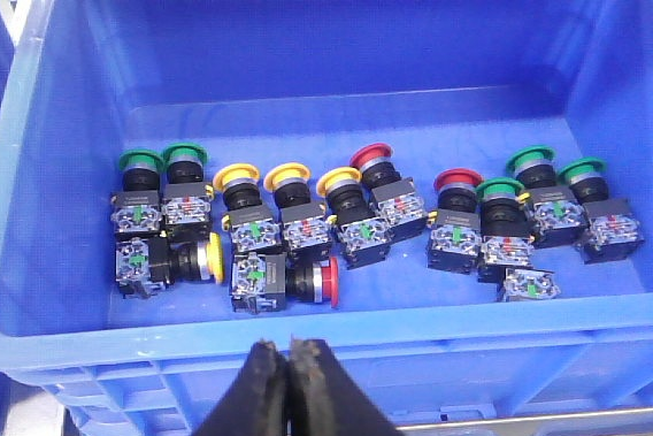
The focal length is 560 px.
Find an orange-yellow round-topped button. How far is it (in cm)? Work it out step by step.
Pixel: (345, 173)
Opposite edges: (316, 187), (358, 170)
Apparent span = sqrt((358 - 316)**2 + (187 - 170)**2) = 45 px
True span ~ 3.5 cm
Distance = focal length * true span / apparent span = 560 * 3.5 / 45 = 43.6 cm
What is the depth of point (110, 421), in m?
0.323
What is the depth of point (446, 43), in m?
0.490
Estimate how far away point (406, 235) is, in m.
0.442
